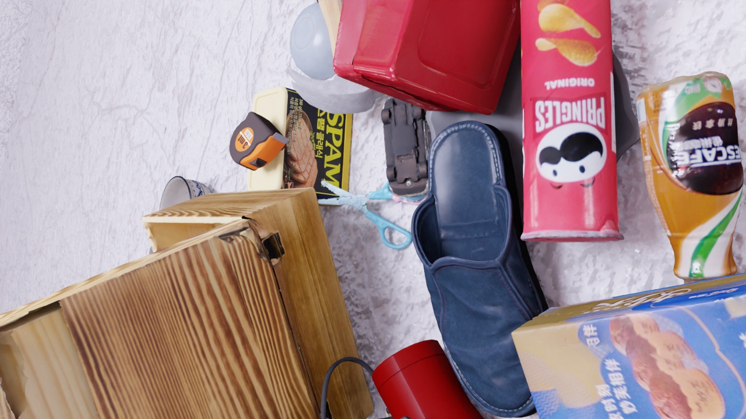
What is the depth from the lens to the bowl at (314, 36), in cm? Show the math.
Edge pixels: (308, 5), (325, 80)
Actual size parallel to the image plane ≈ 10.1 cm
Size in pixels = √((325 − 308)² + (80 − 5)²) = 77 px
Focal length ≈ 530 px
Depth = focal length × actual size / size in pixels = 530 × 10.1 / 77 = 69.5 cm
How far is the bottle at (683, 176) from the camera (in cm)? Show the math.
Edge pixels: (681, 76), (708, 278)
Actual size parallel to the image plane ≈ 14.4 cm
Size in pixels = √((708 − 681)² + (278 − 76)²) = 204 px
Depth = focal length × actual size / size in pixels = 530 × 14.4 / 204 = 37.4 cm
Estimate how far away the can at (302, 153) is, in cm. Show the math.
Edge pixels: (288, 88), (288, 188)
Actual size parallel to the image plane ≈ 12.5 cm
Size in pixels = 188 − 88 = 100 px
Depth = focal length × actual size / size in pixels = 530 × 12.5 / 100 = 66.2 cm
